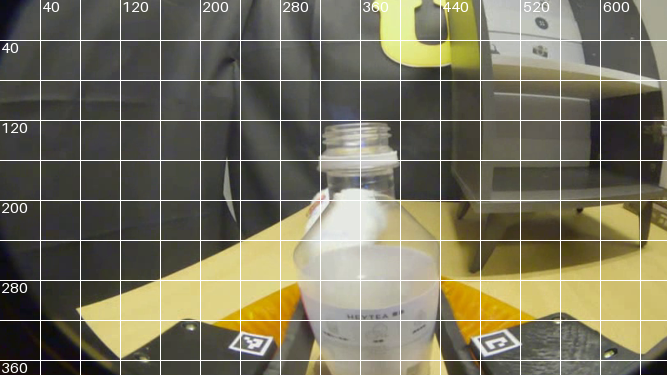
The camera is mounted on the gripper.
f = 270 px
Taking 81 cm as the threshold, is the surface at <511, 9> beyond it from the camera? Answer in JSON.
{"answer": false}
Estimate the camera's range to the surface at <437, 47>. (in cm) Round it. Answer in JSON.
{"answer_cm": 62}
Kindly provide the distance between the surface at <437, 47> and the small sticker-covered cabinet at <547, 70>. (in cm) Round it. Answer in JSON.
{"answer_cm": 49}
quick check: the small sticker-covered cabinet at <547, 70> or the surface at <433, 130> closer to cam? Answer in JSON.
{"answer": "small sticker-covered cabinet at <547, 70>"}
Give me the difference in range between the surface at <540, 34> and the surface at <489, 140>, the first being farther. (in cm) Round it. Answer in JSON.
{"answer_cm": 12}
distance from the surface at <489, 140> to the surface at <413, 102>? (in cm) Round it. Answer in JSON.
{"answer_cm": 48}
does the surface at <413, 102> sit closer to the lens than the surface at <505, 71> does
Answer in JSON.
{"answer": false}
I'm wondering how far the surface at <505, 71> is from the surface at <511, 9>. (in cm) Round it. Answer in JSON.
{"answer_cm": 41}
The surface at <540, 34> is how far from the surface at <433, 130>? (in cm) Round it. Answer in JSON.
{"answer_cm": 46}
